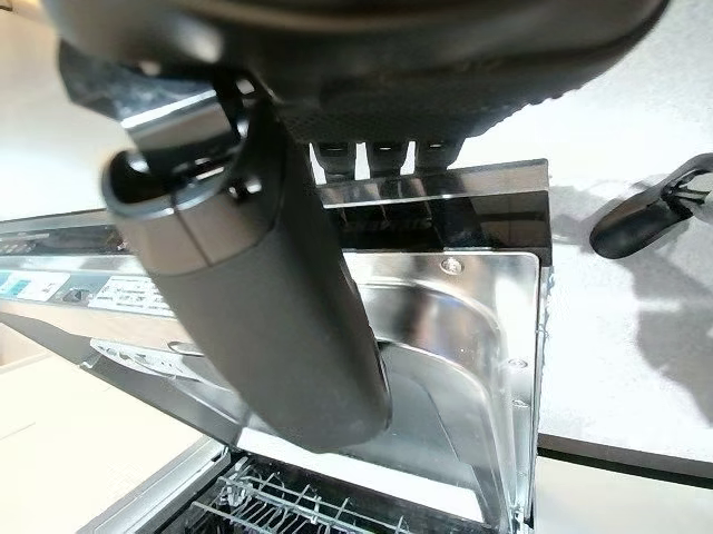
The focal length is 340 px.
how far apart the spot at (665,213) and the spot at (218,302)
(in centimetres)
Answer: about 65.1 centimetres
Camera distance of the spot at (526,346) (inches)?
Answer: about 4.4 inches
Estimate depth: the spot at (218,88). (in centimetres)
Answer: about 4.9 centimetres
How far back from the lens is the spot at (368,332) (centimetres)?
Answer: about 8.3 centimetres
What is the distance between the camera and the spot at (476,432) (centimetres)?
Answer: about 13.6 centimetres
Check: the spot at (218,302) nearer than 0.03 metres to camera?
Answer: no
